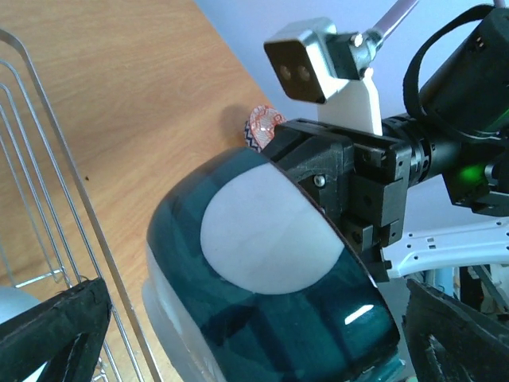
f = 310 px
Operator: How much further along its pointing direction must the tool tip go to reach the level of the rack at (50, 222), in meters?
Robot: 0.213
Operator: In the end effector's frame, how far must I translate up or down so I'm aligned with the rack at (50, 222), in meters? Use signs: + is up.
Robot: -0.108
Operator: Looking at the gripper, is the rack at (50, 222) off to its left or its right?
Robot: left
